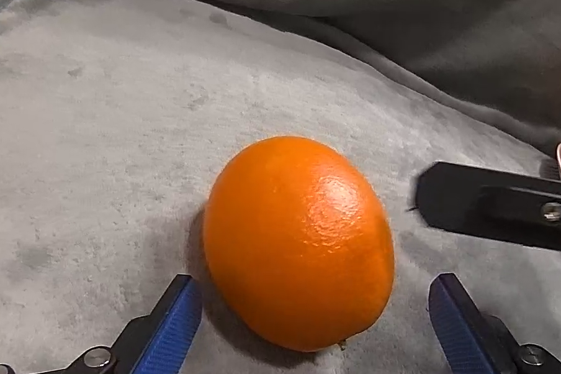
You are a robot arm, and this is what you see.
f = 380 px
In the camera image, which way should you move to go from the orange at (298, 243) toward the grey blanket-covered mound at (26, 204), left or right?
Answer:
Left
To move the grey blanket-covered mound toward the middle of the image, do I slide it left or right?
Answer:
Right
